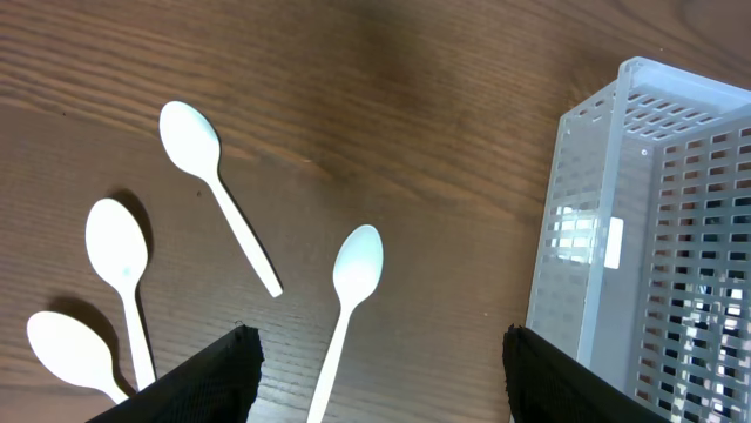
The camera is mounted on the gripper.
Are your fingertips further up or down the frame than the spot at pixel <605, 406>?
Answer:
up
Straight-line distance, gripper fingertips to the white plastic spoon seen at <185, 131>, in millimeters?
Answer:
261
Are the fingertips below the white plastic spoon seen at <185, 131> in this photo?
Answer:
yes
